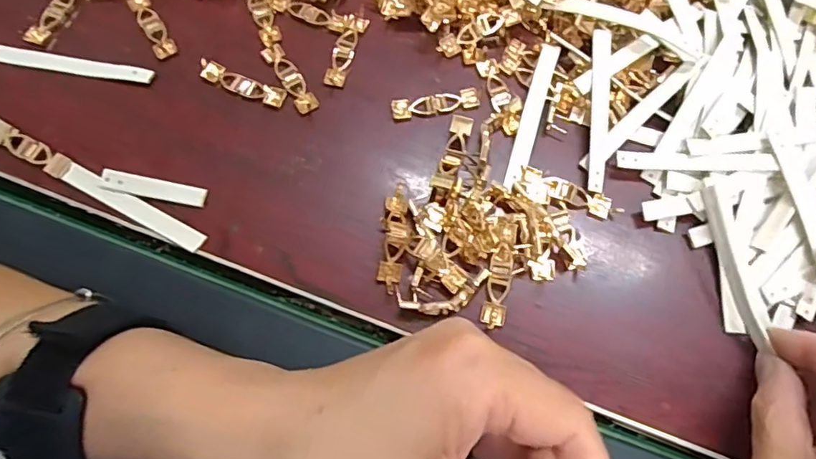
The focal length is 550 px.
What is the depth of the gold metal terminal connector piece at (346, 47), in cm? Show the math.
Endpoints: (352, 14), (324, 84)
True span ≈ 4.5 cm
Apparent span = √((352 − 324)² + (84 − 14)²) = 75 px
Depth = focal length × true span / apparent span = 550 × 4.5 / 75 = 33.0 cm
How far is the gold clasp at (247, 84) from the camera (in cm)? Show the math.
Endpoints: (201, 67), (284, 101)
True span ≈ 5.2 cm
Apparent span = √((284 − 201)² + (101 − 67)²) = 90 px
Depth = focal length × true span / apparent span = 550 × 5.2 / 90 = 31.8 cm
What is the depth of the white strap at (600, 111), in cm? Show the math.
Endpoints: (602, 28), (597, 193)
True span ≈ 9.2 cm
Apparent span = √((602 − 597)² + (193 − 28)²) = 165 px
Depth = focal length × true span / apparent span = 550 × 9.2 / 165 = 30.7 cm
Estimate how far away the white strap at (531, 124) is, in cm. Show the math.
Endpoints: (551, 44), (511, 187)
True span ≈ 8.4 cm
Apparent span = √((551 − 511)² + (187 − 44)²) = 148 px
Depth = focal length × true span / apparent span = 550 × 8.4 / 148 = 31.2 cm
